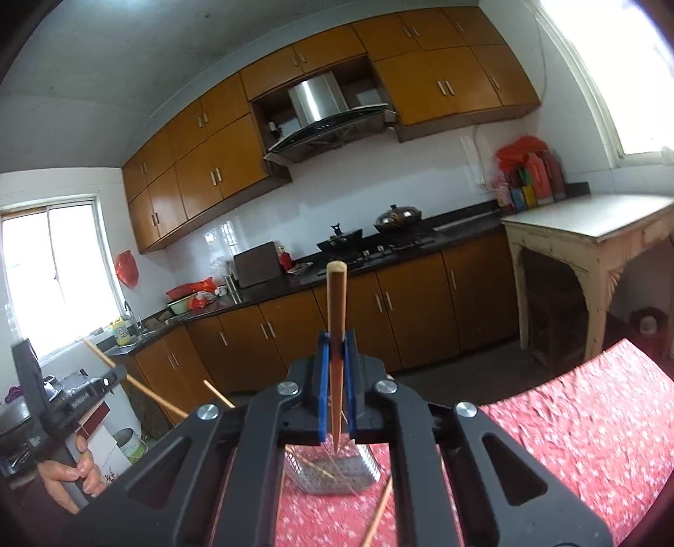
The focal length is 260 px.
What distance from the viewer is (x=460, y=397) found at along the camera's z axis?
1105 millimetres

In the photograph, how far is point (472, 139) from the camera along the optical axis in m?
1.541

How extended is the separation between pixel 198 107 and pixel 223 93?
0.818 feet

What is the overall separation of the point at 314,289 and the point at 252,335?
0.554 metres

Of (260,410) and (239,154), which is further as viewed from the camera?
(239,154)

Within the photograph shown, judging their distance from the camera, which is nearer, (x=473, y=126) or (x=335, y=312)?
(x=335, y=312)

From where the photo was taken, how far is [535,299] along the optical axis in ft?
3.085

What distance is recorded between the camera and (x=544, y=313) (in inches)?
35.31

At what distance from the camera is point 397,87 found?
4.119 ft

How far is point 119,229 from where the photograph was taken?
174.6 cm

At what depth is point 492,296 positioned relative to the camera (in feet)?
4.158

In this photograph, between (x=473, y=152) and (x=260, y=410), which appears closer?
(x=260, y=410)

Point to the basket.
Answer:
(337, 476)

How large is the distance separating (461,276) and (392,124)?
45.20 inches

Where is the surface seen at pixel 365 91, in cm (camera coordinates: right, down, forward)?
(22.9, -140.4, 160.8)

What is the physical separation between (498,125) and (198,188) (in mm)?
2348

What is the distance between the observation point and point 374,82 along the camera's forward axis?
1502 millimetres

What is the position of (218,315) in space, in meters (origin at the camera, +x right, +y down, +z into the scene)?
(-0.802, 0.278, 1.636)
